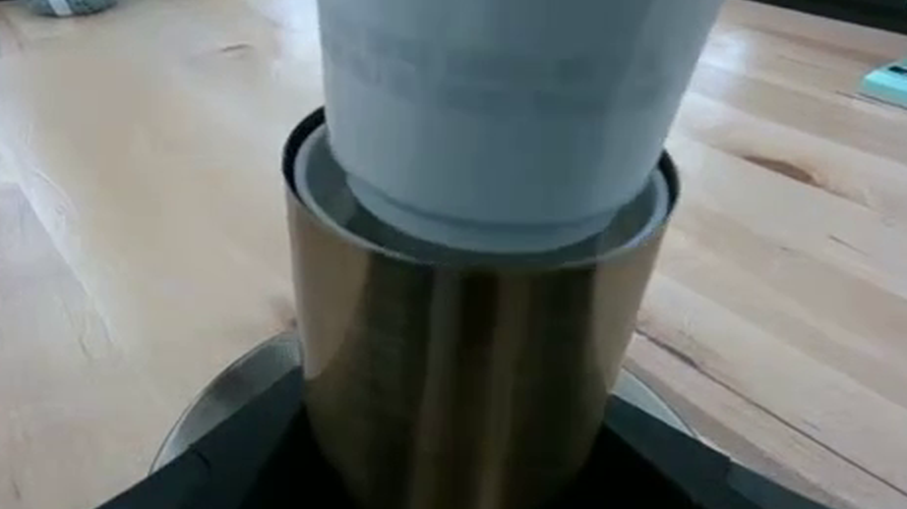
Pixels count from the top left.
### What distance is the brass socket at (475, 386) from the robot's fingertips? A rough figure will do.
5 cm.

